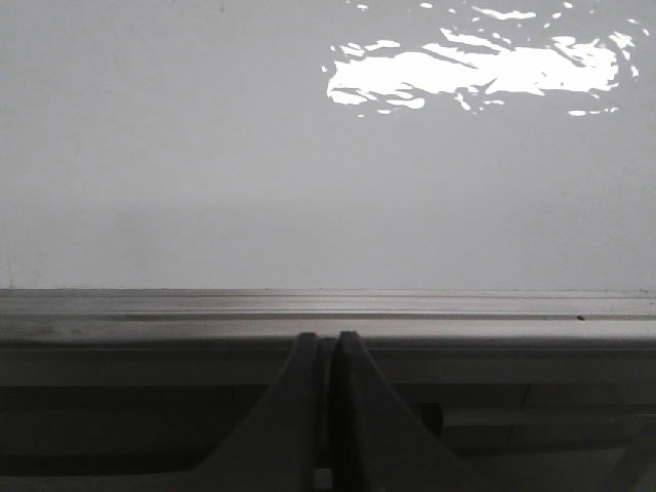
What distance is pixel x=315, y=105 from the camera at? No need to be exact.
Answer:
Looks like 19cm.
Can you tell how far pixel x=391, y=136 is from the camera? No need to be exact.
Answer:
Close to 19cm.
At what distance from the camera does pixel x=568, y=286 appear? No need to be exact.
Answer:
Its depth is about 19cm.
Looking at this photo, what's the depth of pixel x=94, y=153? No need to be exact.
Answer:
Estimated at 19cm.
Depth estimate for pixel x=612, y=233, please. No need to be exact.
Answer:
19cm.
